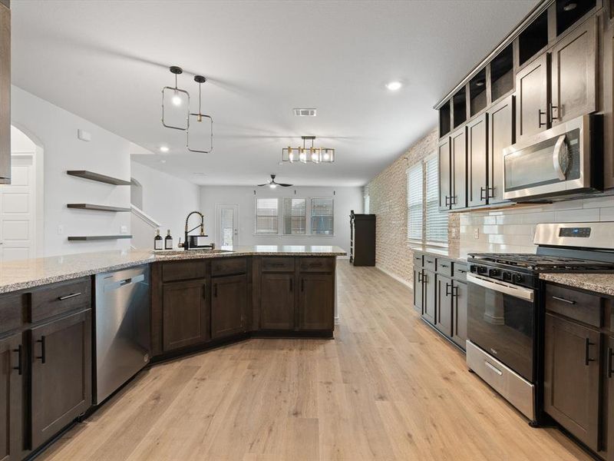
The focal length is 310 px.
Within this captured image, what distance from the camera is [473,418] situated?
6.53 ft

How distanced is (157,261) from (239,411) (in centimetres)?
141

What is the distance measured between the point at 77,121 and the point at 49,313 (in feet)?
12.7

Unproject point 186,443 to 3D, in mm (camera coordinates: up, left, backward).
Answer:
(-1184, 668, -1739)

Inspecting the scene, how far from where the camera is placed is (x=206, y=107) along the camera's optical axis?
13.2ft

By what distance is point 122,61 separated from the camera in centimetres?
290

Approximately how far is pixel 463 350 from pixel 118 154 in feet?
19.2

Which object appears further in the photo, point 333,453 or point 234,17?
point 234,17

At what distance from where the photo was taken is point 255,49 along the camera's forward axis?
8.86 ft

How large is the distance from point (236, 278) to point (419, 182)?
4.04 m

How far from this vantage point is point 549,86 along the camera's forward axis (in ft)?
7.09

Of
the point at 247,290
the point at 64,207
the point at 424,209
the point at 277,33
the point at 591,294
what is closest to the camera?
the point at 591,294

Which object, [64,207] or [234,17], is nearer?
[234,17]

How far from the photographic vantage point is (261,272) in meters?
3.36

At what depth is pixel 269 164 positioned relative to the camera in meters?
7.59

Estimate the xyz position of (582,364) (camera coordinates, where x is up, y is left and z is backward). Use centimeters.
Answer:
(-68, -141, -160)

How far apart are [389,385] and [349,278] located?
5046 millimetres

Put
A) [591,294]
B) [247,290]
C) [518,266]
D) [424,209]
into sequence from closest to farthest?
[591,294] → [518,266] → [247,290] → [424,209]

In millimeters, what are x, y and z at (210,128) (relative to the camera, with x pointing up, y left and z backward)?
(1600, 1516, -4922)

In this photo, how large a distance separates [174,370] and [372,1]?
3194 millimetres

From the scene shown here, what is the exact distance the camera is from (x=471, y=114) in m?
3.31

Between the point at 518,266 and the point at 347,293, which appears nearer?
the point at 518,266

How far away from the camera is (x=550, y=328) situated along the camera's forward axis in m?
1.82
